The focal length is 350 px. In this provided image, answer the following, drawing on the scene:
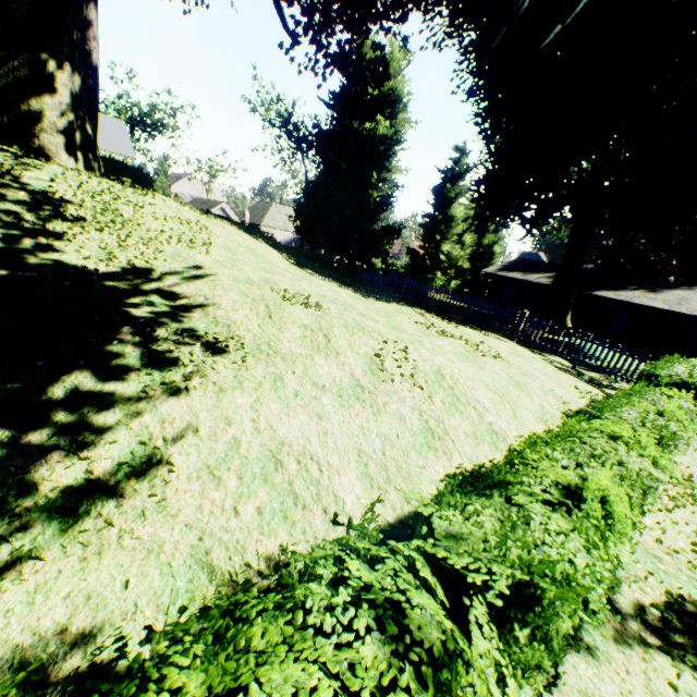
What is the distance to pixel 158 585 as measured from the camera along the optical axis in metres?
3.24

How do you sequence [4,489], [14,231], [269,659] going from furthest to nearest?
[14,231] > [4,489] > [269,659]

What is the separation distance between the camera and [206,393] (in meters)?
5.02

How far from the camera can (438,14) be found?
17.5 m

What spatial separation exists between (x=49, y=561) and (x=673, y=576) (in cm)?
751

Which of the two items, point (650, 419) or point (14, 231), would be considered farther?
point (14, 231)

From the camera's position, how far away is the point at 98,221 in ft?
26.9

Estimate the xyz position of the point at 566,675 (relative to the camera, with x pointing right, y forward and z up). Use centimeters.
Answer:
(207, 330, -310)

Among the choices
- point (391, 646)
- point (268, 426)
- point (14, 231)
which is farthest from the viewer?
point (14, 231)

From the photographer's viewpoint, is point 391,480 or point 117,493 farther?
point 391,480

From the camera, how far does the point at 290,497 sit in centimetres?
443

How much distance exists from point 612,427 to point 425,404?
2.83m

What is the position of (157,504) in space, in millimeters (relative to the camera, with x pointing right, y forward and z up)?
(-2098, 3826, -1716)

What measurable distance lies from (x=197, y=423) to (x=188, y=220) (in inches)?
354

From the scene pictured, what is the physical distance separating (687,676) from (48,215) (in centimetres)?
1264

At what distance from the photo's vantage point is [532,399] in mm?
8703

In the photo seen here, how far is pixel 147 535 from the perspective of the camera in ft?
11.7

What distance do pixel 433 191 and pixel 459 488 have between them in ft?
139

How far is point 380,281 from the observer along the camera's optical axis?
80.2 feet

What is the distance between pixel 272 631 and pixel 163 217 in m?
11.5

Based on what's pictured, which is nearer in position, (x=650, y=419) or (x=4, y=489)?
(x=4, y=489)

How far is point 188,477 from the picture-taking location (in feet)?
13.6

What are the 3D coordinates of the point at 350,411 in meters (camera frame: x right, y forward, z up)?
(0.03, 5.79, -1.04)
